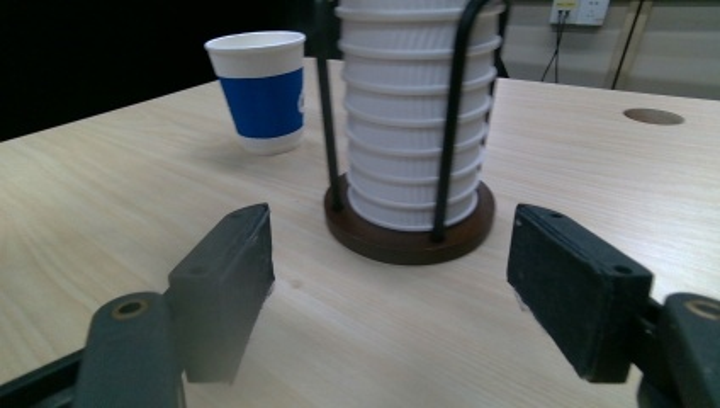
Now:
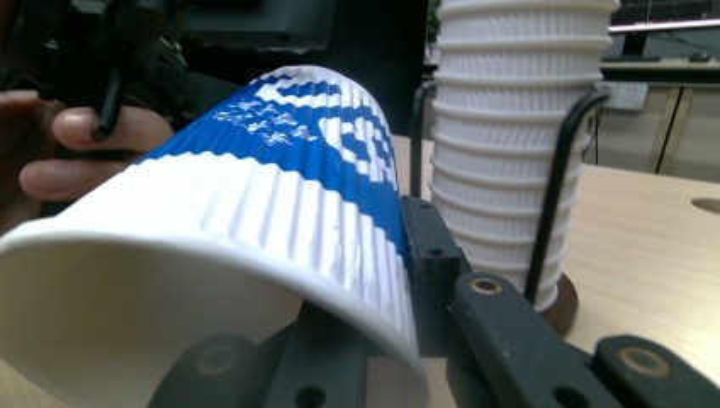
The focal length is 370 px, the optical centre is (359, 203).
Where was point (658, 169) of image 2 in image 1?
[614, 86]
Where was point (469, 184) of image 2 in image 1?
[375, 96]
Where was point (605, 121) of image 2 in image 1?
[566, 39]
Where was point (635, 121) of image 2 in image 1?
[596, 38]
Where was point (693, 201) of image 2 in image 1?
[625, 111]
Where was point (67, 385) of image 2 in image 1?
out of view
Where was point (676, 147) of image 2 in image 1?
[632, 63]
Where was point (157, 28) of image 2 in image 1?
moved
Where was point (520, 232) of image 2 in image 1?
[427, 143]
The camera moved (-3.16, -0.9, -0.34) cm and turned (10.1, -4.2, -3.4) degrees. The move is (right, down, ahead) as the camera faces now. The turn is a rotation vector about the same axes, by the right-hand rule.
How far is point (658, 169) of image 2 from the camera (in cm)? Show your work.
Match in image 1: (614, 86)
Lens distortion: small
With the camera's turn undone = (614, 86) rotated by (-10.1, 4.2, 3.4) degrees = (651, 166)
Disparity in x = 651 - 658 = -7 px, too small to triangulate
Estimated depth ≈ 134.3 cm
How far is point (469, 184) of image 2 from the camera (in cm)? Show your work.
Match in image 1: (375, 96)
Lens distortion: small
With the camera's turn undone = (375, 96) rotated by (-10.1, 4.2, 3.4) degrees = (406, 165)
Disparity in x = 406 - 469 = -63 px
Pixels from centre = 406 - 359 = 47 px
Depth = (focal length × move right - pixels from centre × move ahead) / disparity = (370 × (-3.16) - 47 × (-0.34)) / (-63) = (-1169.2 - (-15.98)) / (-63) = -1153.22 / (-63) = 18.3 cm
